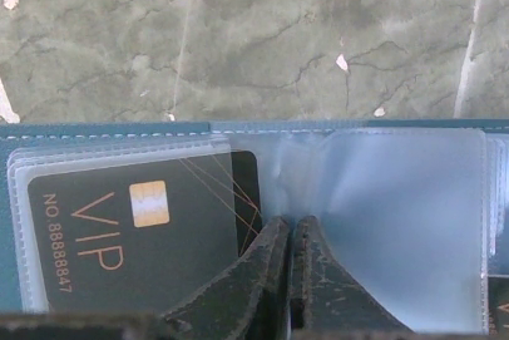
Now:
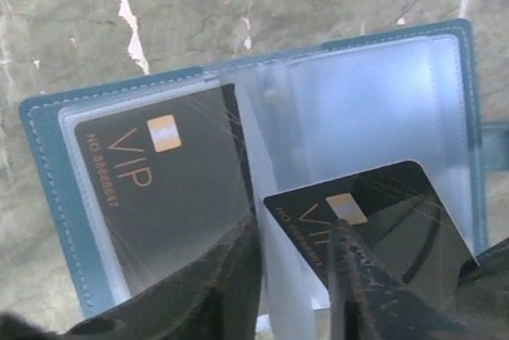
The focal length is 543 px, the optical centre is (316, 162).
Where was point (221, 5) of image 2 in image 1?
[136, 98]
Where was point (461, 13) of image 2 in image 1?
[459, 100]
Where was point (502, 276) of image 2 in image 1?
moved
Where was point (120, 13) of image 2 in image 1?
out of view
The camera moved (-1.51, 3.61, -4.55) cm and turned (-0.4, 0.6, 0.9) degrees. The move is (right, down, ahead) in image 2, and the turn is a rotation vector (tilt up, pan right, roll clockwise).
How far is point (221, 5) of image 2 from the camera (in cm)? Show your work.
Same point in image 1: (136, 98)
Lens distortion: small
Corrected for the turn = (136, 98) rotated by (0.4, -0.6, -0.9) degrees = (128, 97)
Shift in x = 128 - 221 = -93 px
Pixels from centre = 128 - 316 = -188 px
Depth = (focal length * move right - pixels from centre * move ahead) / shift = (543 * (-1.51) - (-188) * (-4.55)) / (-93) = (-819.93 - 855.4) / (-93) = -1675.33 / (-93) = 18.0 cm
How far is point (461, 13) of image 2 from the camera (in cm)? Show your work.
Same point in image 1: (459, 100)
Lens distortion: small
Corrected for the turn = (459, 100) rotated by (0.4, -0.6, -0.9) degrees = (452, 94)
Shift in y = 94 - 13 = 81 px
Pixels from centre = 94 - 162 = -68 px
Depth = (focal length * move down - pixels from centre * move ahead) / shift = (543 * 3.61 - (-68) * (-4.55)) / 81 = (1960.23 - 309.4) / 81 = 1650.83 / 81 = 20.4 cm
